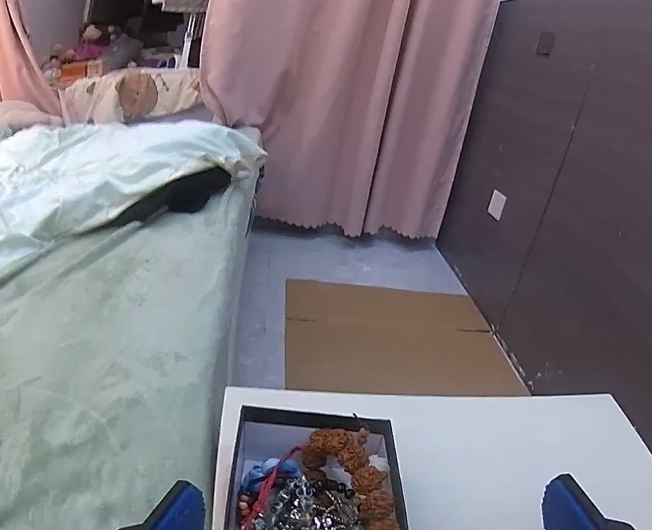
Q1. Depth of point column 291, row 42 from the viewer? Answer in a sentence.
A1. The range from the camera to point column 291, row 42 is 56.9in.

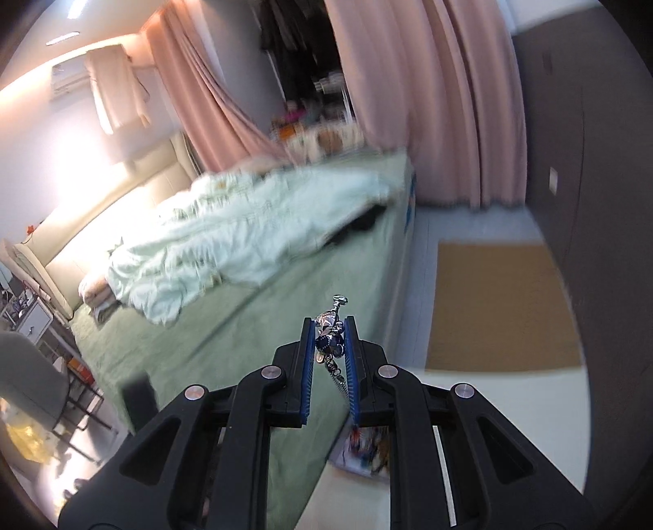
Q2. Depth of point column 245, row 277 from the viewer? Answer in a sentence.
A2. The range from the camera to point column 245, row 277 is 29.6in.

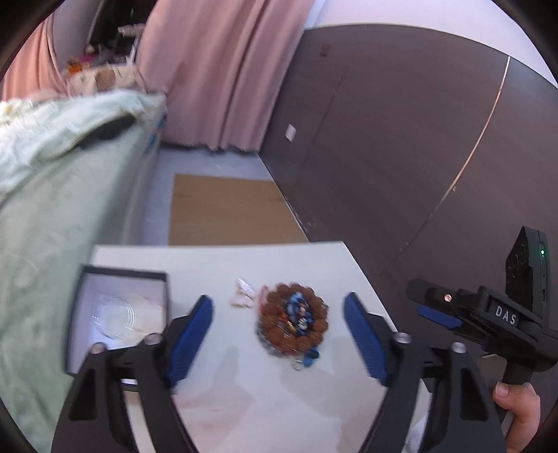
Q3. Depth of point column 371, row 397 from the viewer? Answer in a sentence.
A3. The range from the camera to point column 371, row 397 is 8.3in.

